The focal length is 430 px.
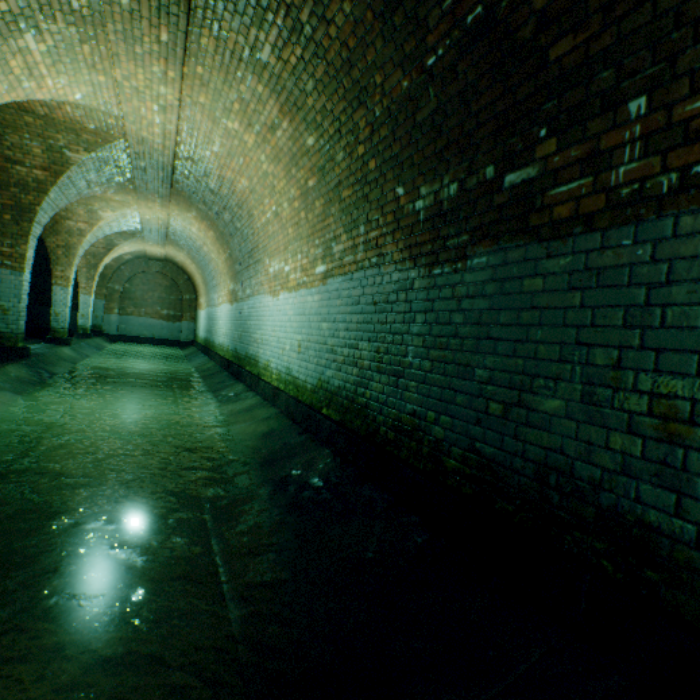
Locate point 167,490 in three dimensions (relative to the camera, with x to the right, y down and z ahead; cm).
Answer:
(-176, 136, 407)

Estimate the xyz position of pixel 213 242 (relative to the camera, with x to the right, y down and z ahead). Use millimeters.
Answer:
(-4112, -3216, 12975)

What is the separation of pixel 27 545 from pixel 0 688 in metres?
1.31

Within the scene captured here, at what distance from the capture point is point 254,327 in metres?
9.37

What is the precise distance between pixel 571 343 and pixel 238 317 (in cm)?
1003

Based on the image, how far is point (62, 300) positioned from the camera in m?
13.4

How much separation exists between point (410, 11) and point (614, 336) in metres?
2.69

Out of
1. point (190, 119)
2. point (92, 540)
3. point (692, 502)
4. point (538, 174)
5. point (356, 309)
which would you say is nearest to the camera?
point (692, 502)

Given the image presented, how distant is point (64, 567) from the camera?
264 centimetres

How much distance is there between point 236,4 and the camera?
4297mm

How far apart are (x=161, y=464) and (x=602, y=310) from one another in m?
4.53

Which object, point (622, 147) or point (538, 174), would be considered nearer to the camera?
point (622, 147)

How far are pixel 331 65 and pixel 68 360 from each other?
10.5 meters

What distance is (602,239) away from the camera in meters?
2.10

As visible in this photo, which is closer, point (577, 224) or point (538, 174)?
point (577, 224)

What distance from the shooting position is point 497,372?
266cm

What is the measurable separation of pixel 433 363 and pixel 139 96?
596 centimetres

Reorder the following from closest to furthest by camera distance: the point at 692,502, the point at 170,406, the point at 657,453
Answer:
1. the point at 692,502
2. the point at 657,453
3. the point at 170,406

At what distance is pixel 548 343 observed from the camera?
2.34 m

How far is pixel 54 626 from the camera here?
6.97ft

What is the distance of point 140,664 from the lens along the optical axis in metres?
1.96

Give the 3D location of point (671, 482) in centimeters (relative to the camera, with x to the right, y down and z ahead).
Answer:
(128, 53, 173)

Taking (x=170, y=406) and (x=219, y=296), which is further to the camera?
(x=219, y=296)
